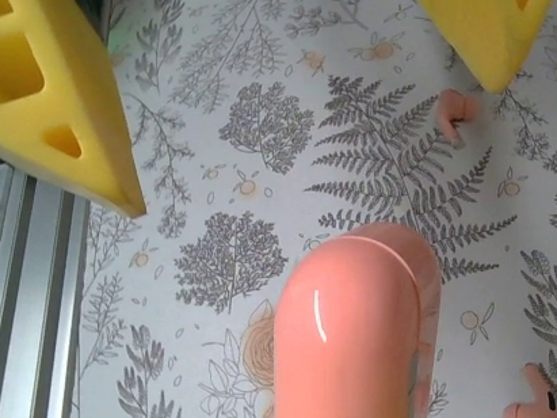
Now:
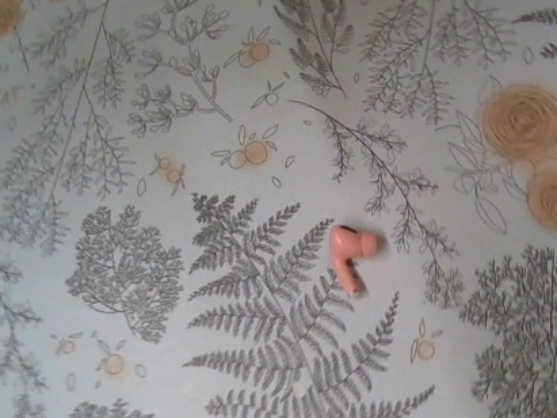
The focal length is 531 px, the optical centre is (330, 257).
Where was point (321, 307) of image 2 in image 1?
[425, 154]
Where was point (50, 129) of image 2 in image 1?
[224, 33]
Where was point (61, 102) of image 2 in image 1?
[235, 16]
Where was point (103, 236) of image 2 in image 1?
[253, 101]
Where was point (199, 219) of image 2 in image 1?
[332, 92]
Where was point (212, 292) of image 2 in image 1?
[335, 141]
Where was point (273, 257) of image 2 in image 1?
[388, 119]
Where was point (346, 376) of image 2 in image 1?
[440, 204]
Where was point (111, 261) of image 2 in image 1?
[257, 118]
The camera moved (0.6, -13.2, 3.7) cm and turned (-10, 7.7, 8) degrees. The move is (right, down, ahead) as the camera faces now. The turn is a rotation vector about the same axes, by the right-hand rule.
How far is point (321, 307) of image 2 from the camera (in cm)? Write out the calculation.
In image 1: (425, 154)
Lens distortion: small
With the camera's turn undone = (425, 154) rotated by (10, -7.7, -8) degrees = (333, 48)
Shift in y = 48 - 307 = -259 px
Pixels from centre = 48 - 257 = -209 px
Depth = (focal length × move down - pixels from centre × move ahead) / shift = (531 × (-13.2) - (-209) × 3.7) / (-259) = (-7009.2 - (-773.3)) / (-259) = -6235.9 / (-259) = 24.1 cm
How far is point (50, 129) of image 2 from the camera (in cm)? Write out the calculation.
In image 1: (224, 33)
Lens distortion: small
With the camera's turn undone = (224, 33) rotated by (10, -7.7, -8) degrees = (91, -74)
Shift in y = -74 - 129 = -203 px
Pixels from centre = -74 - 257 = -331 px
Depth = (focal length × move down - pixels from centre × move ahead) / shift = (531 × (-13.2) - (-331) × 3.7) / (-203) = (-7009.2 - (-1224.7)) / (-203) = -5784.5 / (-203) = 28.5 cm
